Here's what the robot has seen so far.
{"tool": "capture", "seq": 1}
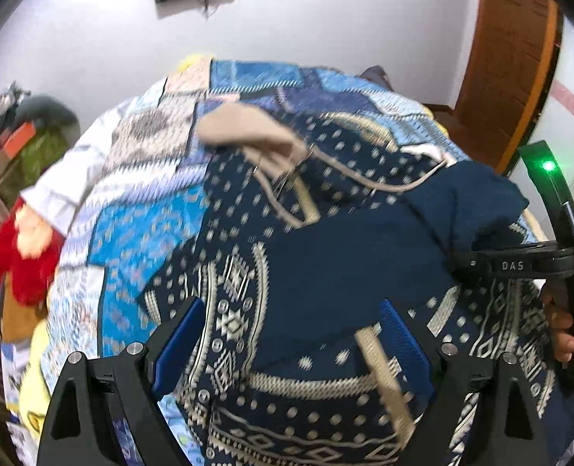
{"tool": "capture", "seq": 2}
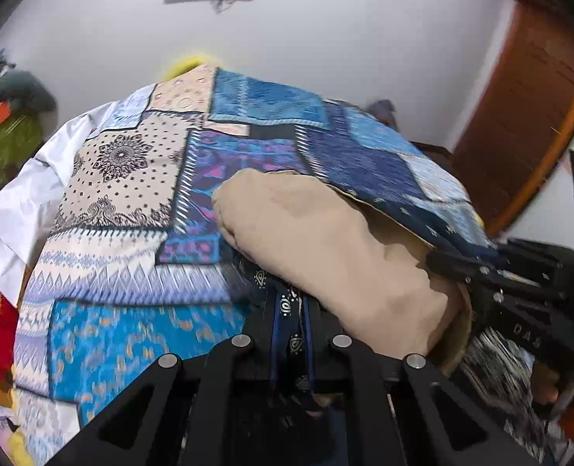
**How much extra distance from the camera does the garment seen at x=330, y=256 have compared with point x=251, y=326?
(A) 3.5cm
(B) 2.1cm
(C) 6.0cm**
A

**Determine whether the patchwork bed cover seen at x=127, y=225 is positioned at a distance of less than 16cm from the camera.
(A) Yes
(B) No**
B

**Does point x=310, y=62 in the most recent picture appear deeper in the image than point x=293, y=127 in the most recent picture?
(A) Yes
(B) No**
A

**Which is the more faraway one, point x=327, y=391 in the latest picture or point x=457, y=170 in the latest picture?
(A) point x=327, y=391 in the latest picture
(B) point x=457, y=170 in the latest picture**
B

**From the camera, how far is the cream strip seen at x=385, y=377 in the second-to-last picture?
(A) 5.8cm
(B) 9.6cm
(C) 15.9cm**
C

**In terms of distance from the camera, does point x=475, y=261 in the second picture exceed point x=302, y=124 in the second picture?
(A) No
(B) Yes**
A

